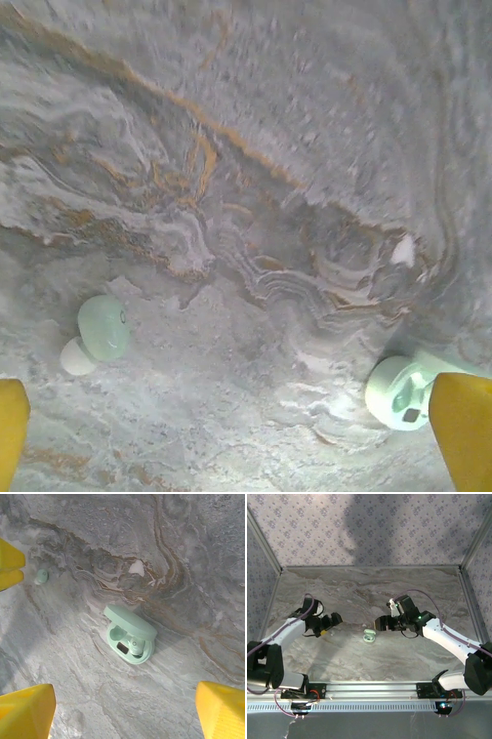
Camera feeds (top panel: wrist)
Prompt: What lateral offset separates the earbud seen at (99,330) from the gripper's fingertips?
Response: 4.4 cm left

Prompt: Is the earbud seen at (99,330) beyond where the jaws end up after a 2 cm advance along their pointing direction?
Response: yes

